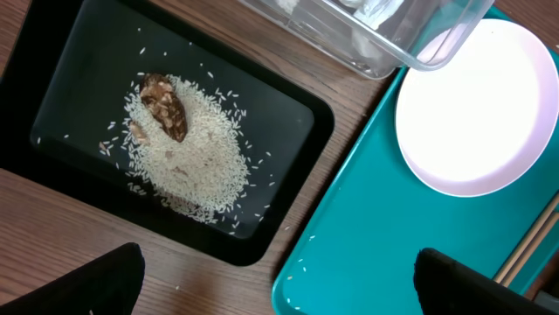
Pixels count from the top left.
- Is the small brown food scrap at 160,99 narrow enough for fingers limited to a 11 mm opening? Reply YES or NO.
- NO
- To bring the small brown food scrap to the black tray at 76,60, should the robot move it toward the left or the right side of the image?
- left
